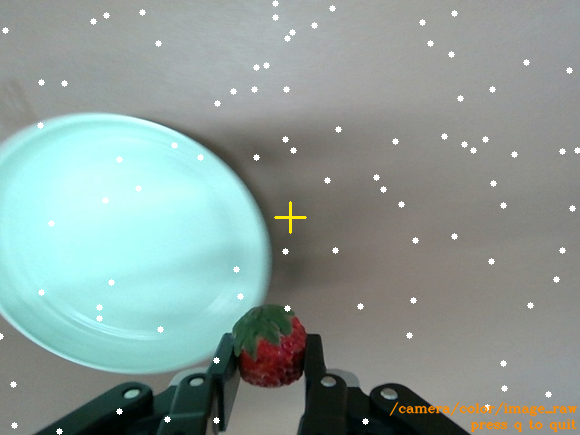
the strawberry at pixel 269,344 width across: 2.8 cm
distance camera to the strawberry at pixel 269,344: 13.3 cm
